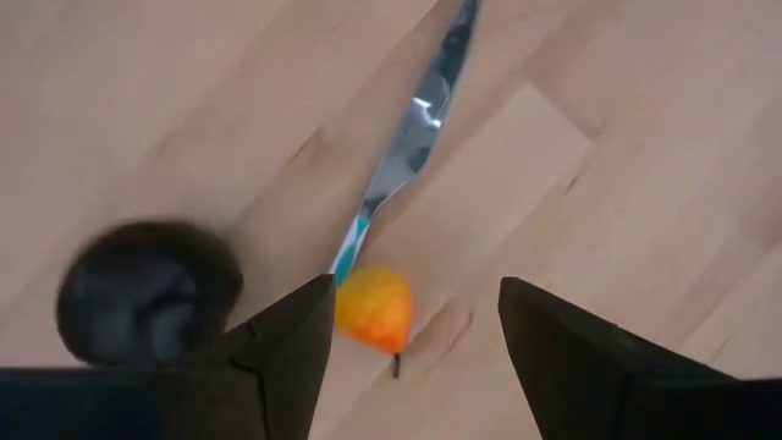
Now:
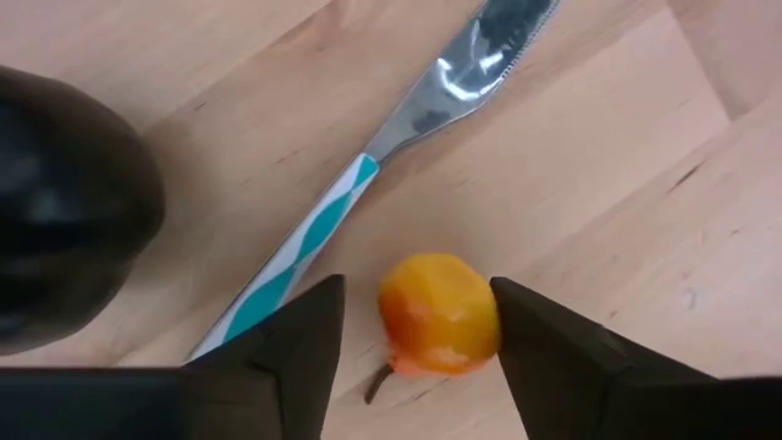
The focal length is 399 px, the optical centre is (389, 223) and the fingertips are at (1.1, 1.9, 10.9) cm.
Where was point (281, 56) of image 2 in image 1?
[293, 168]
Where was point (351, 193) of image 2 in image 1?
[356, 242]
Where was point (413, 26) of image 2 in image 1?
[368, 130]
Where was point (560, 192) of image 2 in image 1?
[491, 209]
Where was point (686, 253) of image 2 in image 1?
[587, 234]
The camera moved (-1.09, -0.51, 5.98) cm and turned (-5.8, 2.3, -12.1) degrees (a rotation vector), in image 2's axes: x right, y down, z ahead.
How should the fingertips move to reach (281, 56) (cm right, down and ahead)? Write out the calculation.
Same point in image 1: (293, 168)
Lens distortion: small
Corrected for the turn = (293, 168) rotated by (5.8, -2.3, 12.1) degrees = (292, 104)
Parallax in y = 104 - 56 = 48 px
Pixels from centre = 104 - 223 = -119 px
Depth = (focal length * move down - pixels from centre * move ahead) / parallax = (399 * (-0.51) - (-119) * 5.98) / 48 = (-203.49 - (-711.62)) / 48 = 508.13 / 48 = 10.6 cm
Right of the camera = (x - centre x) * depth / focal length = (281 - 389) * 10.6 / 399 = -2.9 cm
Down from the camera = (y - centre y) * depth / focal length = (56 - 223) * 10.6 / 399 = -4.4 cm
Offset = (right, down, depth) - fingertips = (-2.9, -4.4, 10.6) - (1.1, 1.9, 10.9) = (-4.0, -6.3, -0.3) cm
Between the fingers? no
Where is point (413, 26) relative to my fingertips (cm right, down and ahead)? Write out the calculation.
Same point in image 1: (368, 130)
Lens distortion: small
Corrected for the turn = (368, 130) rotated by (5.8, -2.3, 12.1) degrees = (376, 82)
Parallax in y = 82 - 26 = 56 px
Pixels from centre = 82 - 223 = -141 px
Depth = (focal length * move down - pixels from centre * move ahead) / parallax = (399 * (-0.51) - (-141) * 5.98) / 56 = (-203.49 - (-843.18)) / 56 = 639.69 / 56 = 11.4 cm
Right of the camera = (x - centre x) * depth / focal length = (413 - 389) * 11.4 / 399 = 0.7 cm
Down from the camera = (y - centre y) * depth / focal length = (26 - 223) * 11.4 / 399 = -5.6 cm
Offset = (right, down, depth) - fingertips = (0.7, -5.6, 11.4) - (1.1, 1.9, 10.9) = (-0.4, -7.5, 0.5) cm
Between the fingers? no
